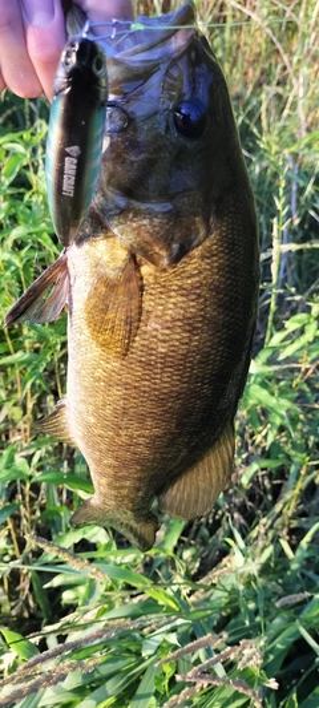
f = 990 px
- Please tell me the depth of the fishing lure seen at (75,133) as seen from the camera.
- 49.5 centimeters.
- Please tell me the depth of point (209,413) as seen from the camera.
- 65.2 centimeters.
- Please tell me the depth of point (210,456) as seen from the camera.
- 69.7 centimeters.
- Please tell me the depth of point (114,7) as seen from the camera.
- 63.6 centimeters.
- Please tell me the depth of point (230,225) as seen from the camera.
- 60.0 centimeters.
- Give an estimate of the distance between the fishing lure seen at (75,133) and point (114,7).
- 18.1 centimeters.
